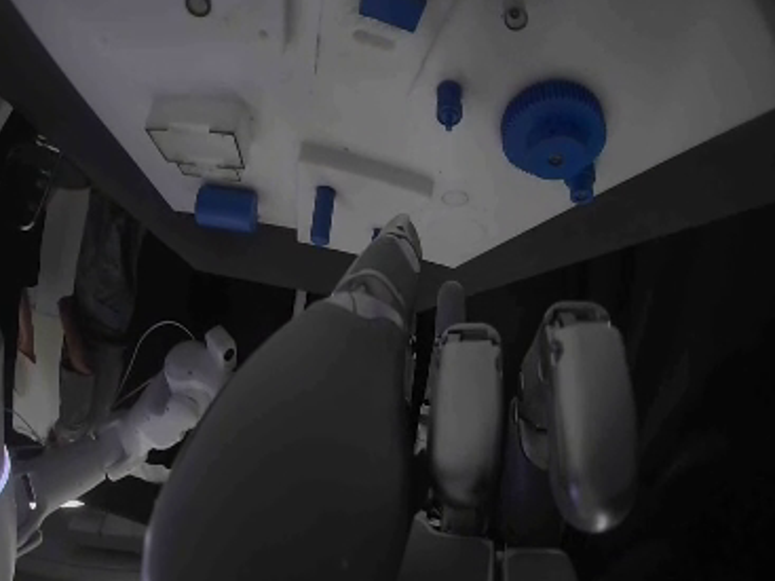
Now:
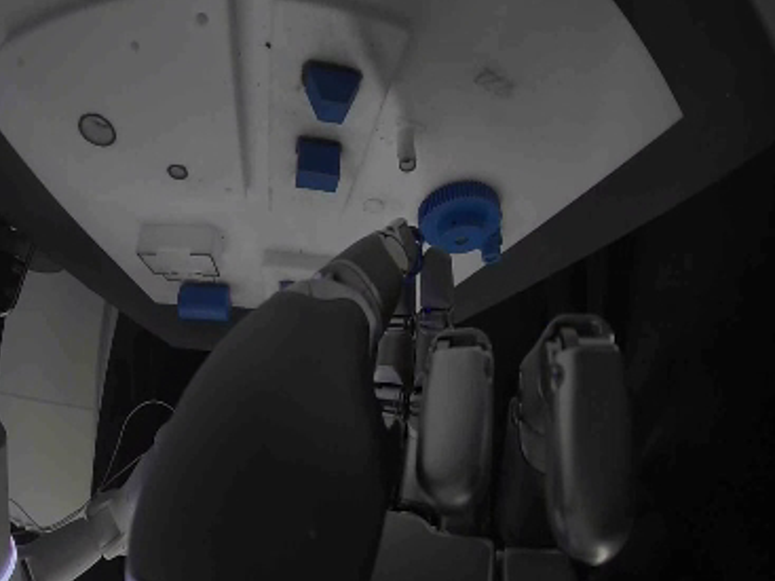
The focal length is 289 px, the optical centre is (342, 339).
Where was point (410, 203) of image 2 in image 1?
[496, 100]
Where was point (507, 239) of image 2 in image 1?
[602, 180]
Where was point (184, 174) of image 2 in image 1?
[207, 8]
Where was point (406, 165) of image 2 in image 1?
[513, 21]
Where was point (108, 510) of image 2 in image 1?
[116, 431]
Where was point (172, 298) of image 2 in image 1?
[189, 204]
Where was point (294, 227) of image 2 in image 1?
[343, 110]
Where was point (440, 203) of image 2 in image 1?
[539, 101]
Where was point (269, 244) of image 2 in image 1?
[308, 133]
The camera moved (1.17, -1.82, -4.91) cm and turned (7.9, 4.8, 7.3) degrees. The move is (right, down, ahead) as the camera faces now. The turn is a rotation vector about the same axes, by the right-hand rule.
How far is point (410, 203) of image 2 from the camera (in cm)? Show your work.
Same point in image 1: (496, 100)
Lens distortion: too large to triangulate
Estimated depth ≈ 19.0 cm
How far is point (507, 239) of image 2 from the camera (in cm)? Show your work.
Same point in image 1: (602, 180)
Lens distortion: too large to triangulate
Estimated depth ≈ 22.3 cm
